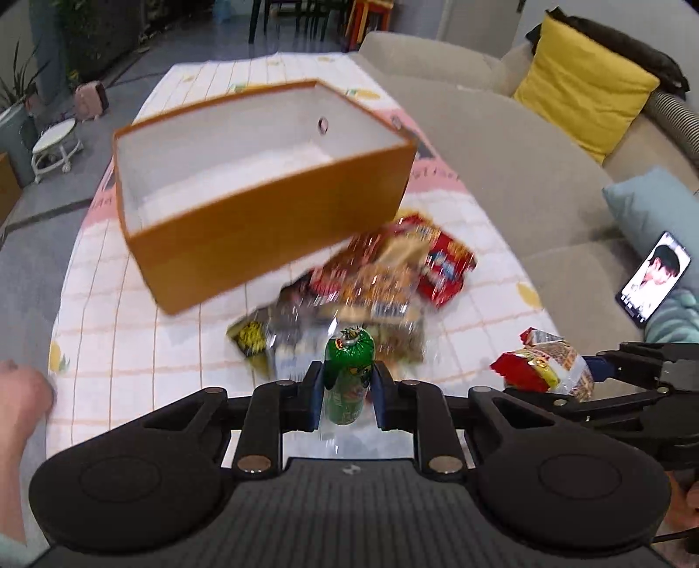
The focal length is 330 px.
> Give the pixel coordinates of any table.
(109,306)
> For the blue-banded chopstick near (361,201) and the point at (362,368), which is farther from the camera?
I don't see any blue-banded chopstick in this image.
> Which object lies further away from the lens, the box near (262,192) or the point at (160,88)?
the point at (160,88)
